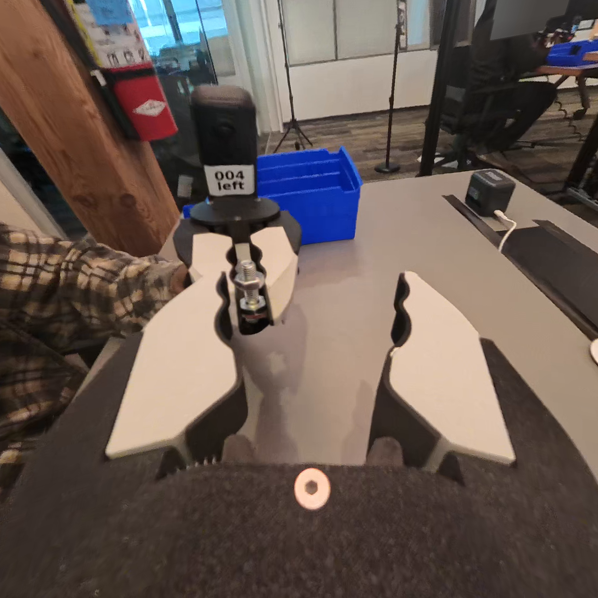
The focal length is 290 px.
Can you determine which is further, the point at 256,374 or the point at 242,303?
the point at 256,374

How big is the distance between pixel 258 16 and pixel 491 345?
5031 mm

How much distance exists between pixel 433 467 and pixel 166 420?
6.1cm

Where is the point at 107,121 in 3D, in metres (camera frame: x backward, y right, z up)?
(-0.619, -0.405, 0.379)

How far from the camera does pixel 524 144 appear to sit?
2656mm

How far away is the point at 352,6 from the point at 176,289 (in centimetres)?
517.8

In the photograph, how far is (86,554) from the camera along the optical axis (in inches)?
1.75

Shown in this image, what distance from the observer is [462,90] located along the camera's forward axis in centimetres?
184.6

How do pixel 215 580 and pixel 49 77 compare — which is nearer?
pixel 215 580

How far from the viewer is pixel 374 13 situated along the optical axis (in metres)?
3.675

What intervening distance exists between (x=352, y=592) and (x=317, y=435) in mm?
247

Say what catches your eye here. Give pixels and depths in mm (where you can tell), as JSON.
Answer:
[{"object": "bolt", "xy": [248, 286], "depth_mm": 149}, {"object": "white cable", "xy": [511, 223]}, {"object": "blue plastic bin", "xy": [313, 196], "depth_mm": 436}]

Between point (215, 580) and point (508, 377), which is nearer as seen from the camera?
point (215, 580)

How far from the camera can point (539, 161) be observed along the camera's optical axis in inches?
93.12

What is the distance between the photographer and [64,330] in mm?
398

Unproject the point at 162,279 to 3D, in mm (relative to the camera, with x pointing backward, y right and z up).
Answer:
(-332, -153, 24)

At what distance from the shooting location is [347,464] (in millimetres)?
257

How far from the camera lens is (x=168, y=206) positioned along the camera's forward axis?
83.3 cm
